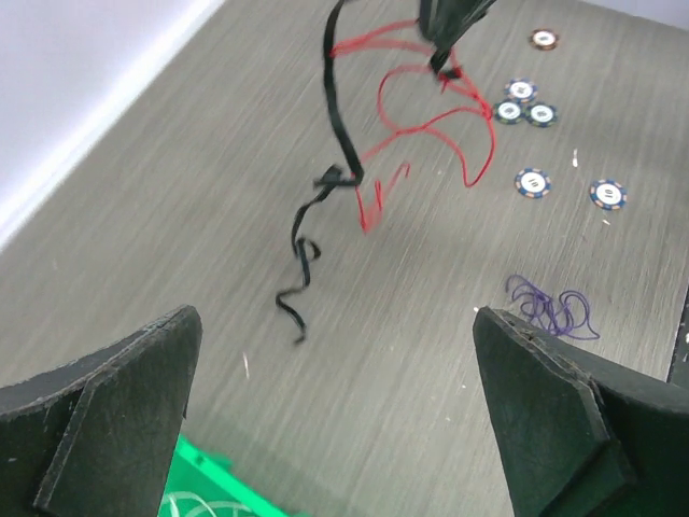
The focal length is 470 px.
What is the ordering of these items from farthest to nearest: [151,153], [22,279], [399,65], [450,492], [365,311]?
[399,65] > [151,153] > [22,279] > [365,311] > [450,492]

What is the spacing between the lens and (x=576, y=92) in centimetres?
60.0

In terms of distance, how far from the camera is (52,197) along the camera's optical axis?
1.863 ft

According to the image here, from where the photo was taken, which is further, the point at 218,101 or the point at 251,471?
the point at 218,101

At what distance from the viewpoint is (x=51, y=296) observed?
0.51 m

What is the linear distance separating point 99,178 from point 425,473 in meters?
0.50

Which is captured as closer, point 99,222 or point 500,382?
point 500,382

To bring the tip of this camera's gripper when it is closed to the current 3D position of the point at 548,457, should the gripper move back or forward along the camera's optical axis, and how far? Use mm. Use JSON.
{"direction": "back", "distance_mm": 53}

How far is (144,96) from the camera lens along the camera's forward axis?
632 mm

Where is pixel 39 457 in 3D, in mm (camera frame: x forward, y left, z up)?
(69, 46, -30)

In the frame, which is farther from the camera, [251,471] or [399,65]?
[399,65]

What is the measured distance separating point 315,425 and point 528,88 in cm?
49.5

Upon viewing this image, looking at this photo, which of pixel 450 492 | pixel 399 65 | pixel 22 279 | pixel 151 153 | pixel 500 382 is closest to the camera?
pixel 500 382

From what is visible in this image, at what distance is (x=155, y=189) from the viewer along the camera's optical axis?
1.855ft

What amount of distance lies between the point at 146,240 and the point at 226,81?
252mm

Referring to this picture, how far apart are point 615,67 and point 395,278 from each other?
1.417 feet

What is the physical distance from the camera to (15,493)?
65mm

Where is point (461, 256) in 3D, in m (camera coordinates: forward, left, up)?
(0.507, -0.128, 0.002)

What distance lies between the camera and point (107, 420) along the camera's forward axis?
8.9 cm

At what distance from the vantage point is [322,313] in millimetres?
488

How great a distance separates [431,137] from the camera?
57.9 centimetres

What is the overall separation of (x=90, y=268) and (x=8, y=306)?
3.68 inches

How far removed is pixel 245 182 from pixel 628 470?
1.751 feet

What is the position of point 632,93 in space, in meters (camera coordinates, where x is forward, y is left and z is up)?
(0.594, -0.375, 0.215)

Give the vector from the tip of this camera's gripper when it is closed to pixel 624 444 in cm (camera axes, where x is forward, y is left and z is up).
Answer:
(-7.8, -4.4, -1.0)

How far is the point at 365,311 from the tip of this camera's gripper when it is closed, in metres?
0.34

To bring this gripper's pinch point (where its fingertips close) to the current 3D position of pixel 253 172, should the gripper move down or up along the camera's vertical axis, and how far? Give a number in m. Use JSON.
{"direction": "up", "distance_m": 0.123}
